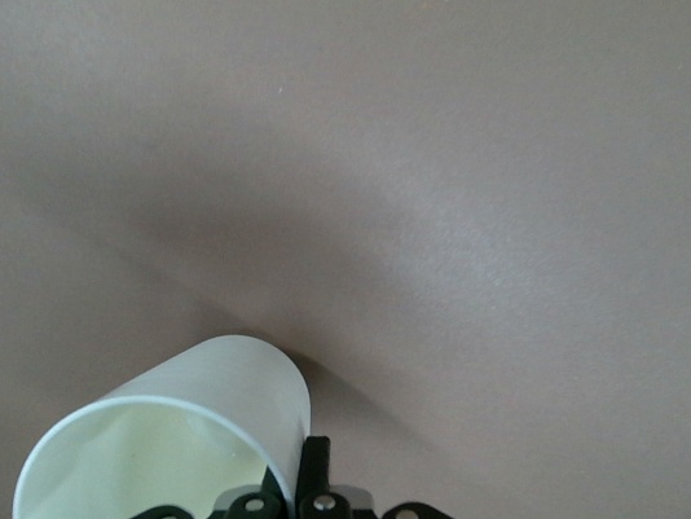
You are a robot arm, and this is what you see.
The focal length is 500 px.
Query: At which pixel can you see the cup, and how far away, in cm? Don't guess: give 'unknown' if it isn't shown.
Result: (x=176, y=454), 18.8 centimeters
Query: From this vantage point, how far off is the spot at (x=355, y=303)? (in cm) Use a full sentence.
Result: As far as I can tell, the spot at (x=355, y=303) is 20.4 centimeters from the camera.
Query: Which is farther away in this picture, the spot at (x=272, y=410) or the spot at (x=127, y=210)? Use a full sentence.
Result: Between the spot at (x=272, y=410) and the spot at (x=127, y=210), the greater distance from the camera belongs to the spot at (x=127, y=210).
